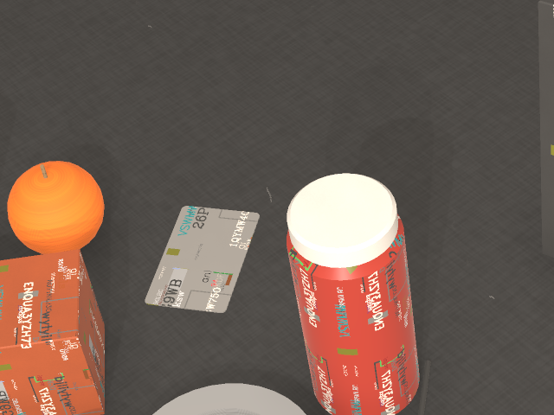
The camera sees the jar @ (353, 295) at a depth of 32.8 in.
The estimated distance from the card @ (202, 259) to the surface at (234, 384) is 5.0 in.
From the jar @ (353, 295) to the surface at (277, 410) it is 4.2 in.
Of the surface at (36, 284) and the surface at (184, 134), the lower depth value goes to the surface at (36, 284).
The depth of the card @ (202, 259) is 40.4 in.
